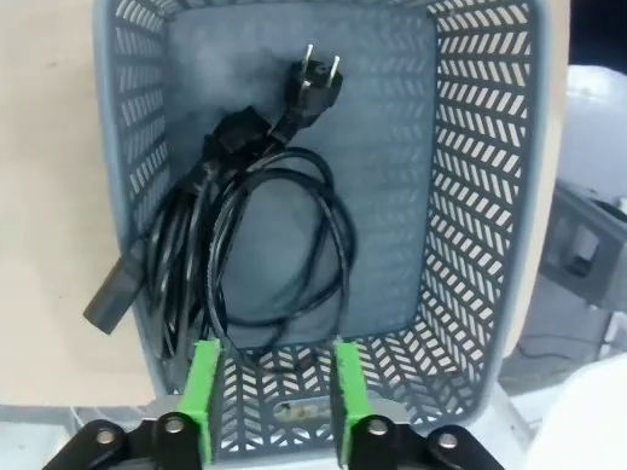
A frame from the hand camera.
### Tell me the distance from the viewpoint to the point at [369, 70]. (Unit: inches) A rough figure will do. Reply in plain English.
The distance between the lens and the point at [369, 70] is 12 inches.

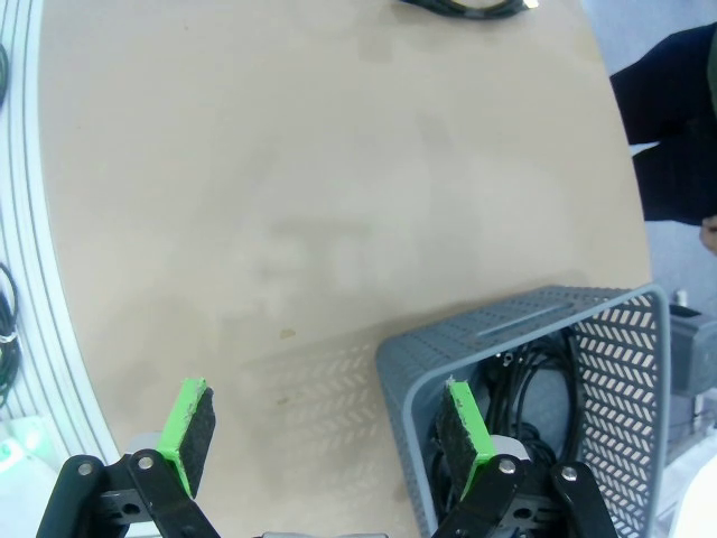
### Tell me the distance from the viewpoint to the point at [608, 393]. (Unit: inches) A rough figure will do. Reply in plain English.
The distance between the lens and the point at [608, 393] is 13 inches.

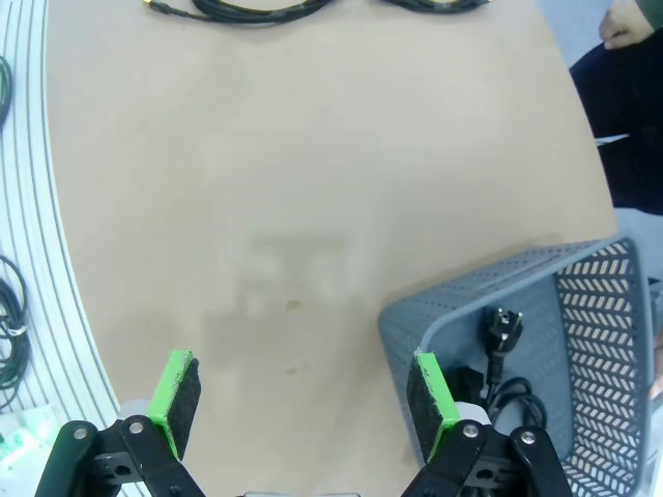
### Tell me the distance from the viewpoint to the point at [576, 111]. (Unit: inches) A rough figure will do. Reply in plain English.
The distance between the lens and the point at [576, 111] is 15 inches.

